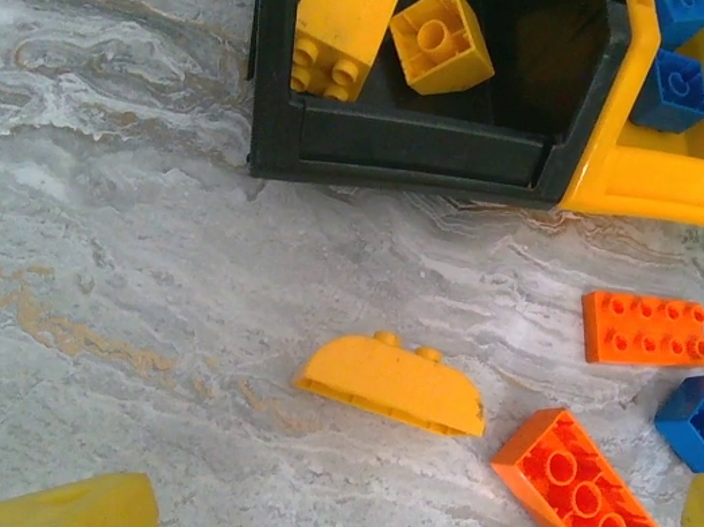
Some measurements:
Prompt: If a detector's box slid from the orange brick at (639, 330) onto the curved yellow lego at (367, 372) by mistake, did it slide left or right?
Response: left

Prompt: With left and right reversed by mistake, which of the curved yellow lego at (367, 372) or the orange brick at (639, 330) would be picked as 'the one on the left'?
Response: the orange brick

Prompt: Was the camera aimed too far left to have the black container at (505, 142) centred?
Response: yes

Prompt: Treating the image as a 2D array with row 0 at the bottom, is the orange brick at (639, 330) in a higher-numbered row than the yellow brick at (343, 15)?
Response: no

